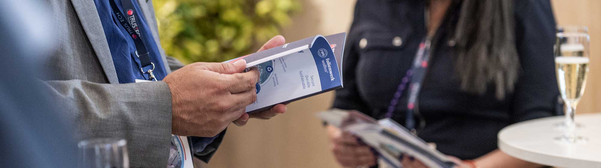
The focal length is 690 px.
distance camera the champagne glass seen at (571, 73)
[m] Number only.
1.26
Compare the depth of the spot at (159, 131) and the spot at (455, 31). Which is farther?
spot at (455, 31)
What's the distance to the spot at (382, 42) from the camera position? [m] Number only.
1.88
i need the depth for the spot at (496, 24)
[m] Number only.
1.70
